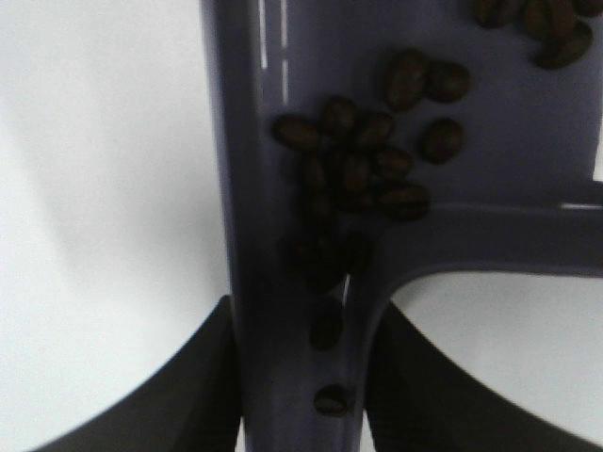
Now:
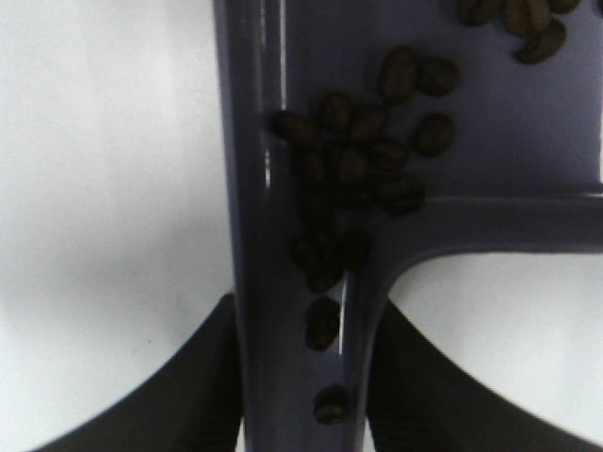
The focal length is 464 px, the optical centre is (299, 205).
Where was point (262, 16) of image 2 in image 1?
moved
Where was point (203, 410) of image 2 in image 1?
on the gripper
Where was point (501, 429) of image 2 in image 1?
on the gripper
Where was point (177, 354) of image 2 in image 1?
on the gripper
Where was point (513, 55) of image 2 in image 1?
moved
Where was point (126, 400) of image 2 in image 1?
on the gripper
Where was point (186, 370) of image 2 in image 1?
on the gripper
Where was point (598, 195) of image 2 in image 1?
out of view
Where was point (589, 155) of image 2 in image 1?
out of view
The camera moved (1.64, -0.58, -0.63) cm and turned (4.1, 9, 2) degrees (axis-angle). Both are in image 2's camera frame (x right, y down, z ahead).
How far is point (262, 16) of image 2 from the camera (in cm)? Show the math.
Same point in image 1: it moved, so can't triangulate
Depth by eye ≈ 11.2 cm
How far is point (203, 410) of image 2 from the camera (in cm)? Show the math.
Same point in image 1: it moves with the camera, so can't triangulate
Depth by eye ≈ 7.2 cm
